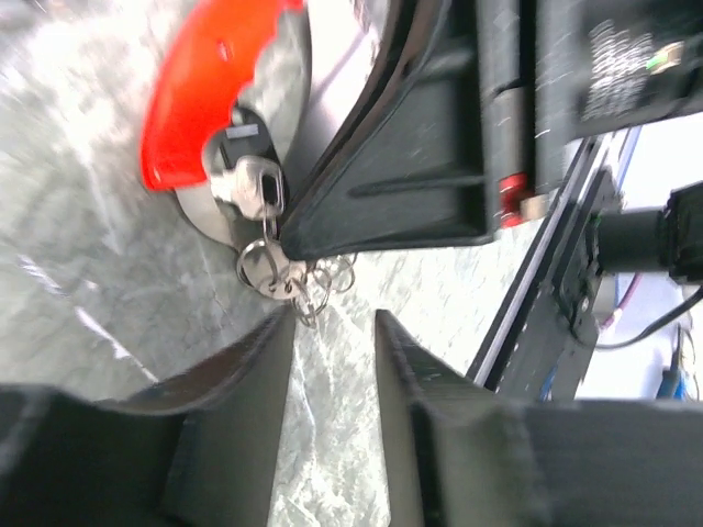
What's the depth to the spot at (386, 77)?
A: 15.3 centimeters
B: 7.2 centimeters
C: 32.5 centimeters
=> A
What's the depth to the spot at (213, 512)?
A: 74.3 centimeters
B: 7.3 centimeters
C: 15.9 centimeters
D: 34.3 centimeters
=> B
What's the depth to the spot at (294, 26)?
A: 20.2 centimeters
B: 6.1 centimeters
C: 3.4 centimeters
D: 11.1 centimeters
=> A
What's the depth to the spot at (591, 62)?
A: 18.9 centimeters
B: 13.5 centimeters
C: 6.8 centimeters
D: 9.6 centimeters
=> B
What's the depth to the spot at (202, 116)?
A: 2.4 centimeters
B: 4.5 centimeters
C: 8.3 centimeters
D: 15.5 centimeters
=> D
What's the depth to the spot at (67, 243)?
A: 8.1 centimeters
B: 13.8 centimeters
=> B
